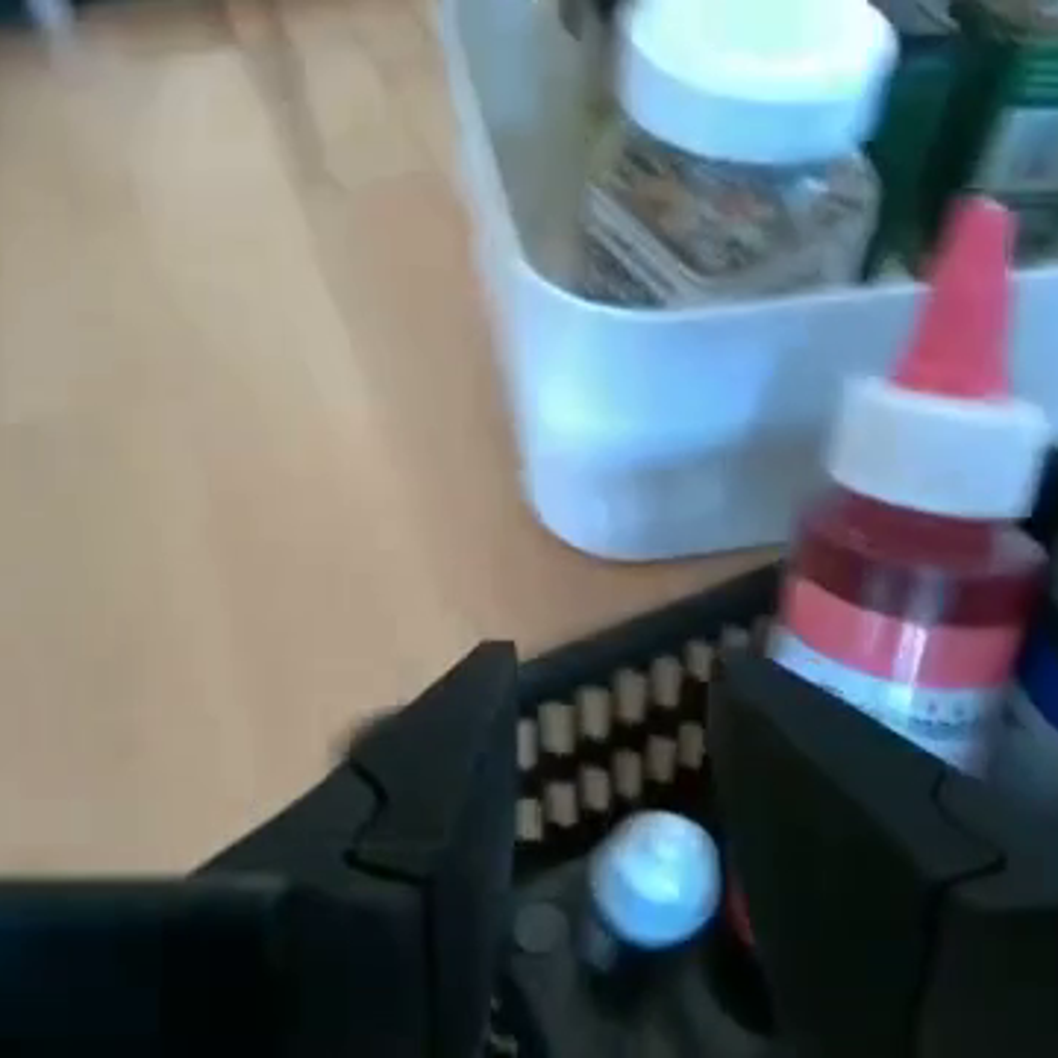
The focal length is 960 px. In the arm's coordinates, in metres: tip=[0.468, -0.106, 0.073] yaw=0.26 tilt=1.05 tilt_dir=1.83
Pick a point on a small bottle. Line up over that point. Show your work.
Small bottle: pixel (648, 877)
Where the gripper would land: (597, 856)
Offset right in the picture ≈ 0.007 m
Offset up in the picture ≈ -0.005 m
Picture right, in the arm's axes = (cos(yaw), sin(yaw)) = (cos(0.26), sin(0.26)) = (0.966, 0.257)
Picture up, in the arm's axes = (-sin(yaw), cos(yaw)) = (-0.257, 0.966)
Move = offset right * picture right + offset up * picture up = 0.007 * (0.966, 0.257) + (-0.005) * (-0.257, 0.966) = (0.008, -0.003) m
Target = tip + move = (0.468, -0.106) + (0.008, -0.003) = (0.476, -0.109) m
Length of the move = sqrt(0.008^2 + (-0.003)^2) = 0.009 m
Lined up already (within 0.02 m)? 0.009 < 0.02, so yes
